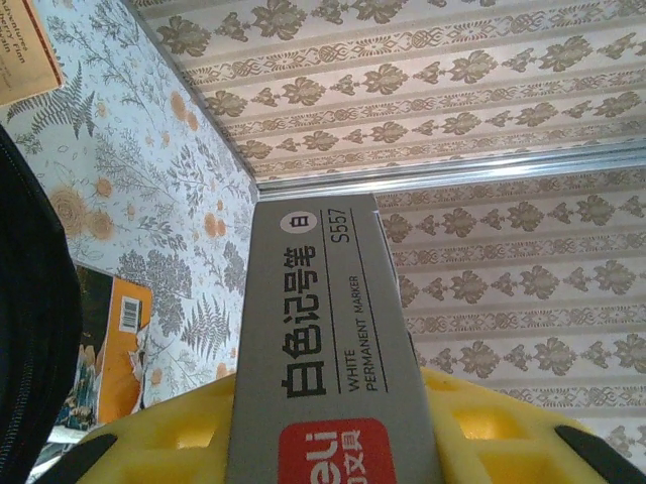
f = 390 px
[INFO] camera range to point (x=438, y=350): 76 cm
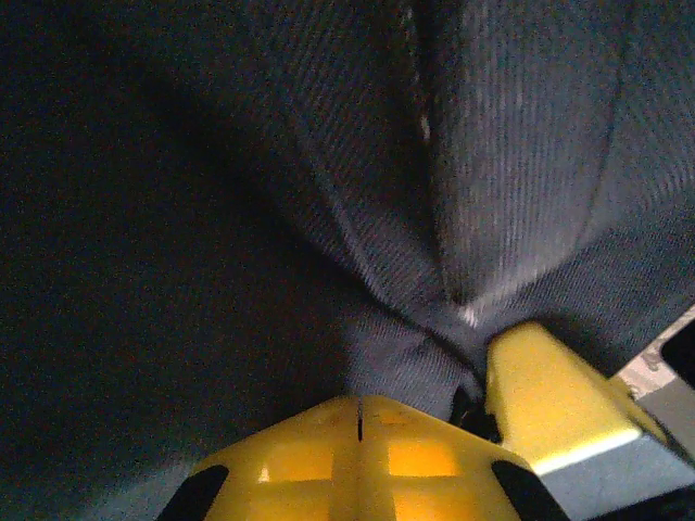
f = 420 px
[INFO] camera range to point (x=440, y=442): 7 cm
